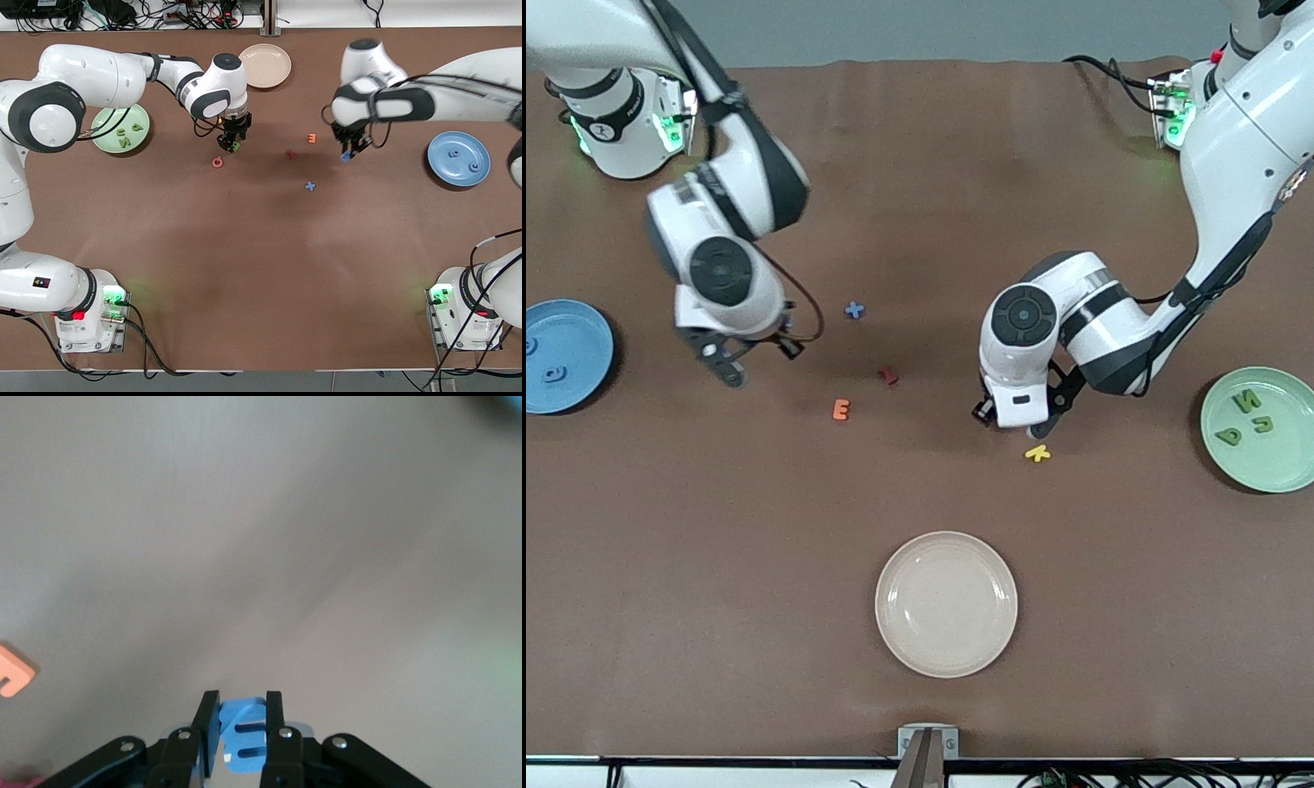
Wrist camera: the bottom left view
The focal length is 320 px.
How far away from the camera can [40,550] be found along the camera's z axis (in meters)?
0.191

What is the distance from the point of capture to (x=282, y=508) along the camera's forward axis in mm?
220

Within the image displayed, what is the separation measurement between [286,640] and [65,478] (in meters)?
0.182

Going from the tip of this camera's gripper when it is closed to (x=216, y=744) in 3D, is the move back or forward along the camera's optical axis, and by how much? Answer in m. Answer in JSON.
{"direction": "back", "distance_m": 0.021}

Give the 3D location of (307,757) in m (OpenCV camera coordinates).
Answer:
(0.015, 0.057, 0.108)

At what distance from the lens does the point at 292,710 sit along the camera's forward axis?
0.264m

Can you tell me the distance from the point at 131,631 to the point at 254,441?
0.498 ft

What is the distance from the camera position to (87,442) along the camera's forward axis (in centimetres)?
18.3

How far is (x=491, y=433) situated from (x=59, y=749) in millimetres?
402

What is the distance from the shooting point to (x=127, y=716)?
0.754ft

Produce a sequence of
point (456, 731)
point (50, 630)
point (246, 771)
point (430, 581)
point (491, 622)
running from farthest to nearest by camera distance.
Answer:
point (456, 731) > point (491, 622) > point (430, 581) > point (50, 630) > point (246, 771)

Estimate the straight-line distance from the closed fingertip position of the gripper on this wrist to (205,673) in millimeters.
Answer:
80

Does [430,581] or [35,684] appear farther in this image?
[430,581]

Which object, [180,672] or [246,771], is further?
[180,672]

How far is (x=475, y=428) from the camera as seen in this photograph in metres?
0.241

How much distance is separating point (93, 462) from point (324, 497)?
0.151 meters

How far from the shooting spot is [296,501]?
0.221 m

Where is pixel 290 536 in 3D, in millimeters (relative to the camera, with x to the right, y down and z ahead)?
(20, -41, 227)

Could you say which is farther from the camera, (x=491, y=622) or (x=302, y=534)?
(x=491, y=622)

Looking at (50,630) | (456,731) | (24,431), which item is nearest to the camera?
(24,431)

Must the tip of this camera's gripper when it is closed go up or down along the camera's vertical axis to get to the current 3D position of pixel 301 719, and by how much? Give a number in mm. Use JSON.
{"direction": "down", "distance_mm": 47}

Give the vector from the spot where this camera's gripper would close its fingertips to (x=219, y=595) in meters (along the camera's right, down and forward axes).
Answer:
(-0.020, -0.058, 0.061)

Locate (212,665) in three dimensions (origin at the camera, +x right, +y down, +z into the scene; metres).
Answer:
(-0.037, 0.054, 0.237)

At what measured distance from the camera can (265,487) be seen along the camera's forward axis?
21.4 cm

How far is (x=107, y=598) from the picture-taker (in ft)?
0.678

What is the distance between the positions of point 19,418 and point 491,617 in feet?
1.269

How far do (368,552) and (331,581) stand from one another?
0.120 ft
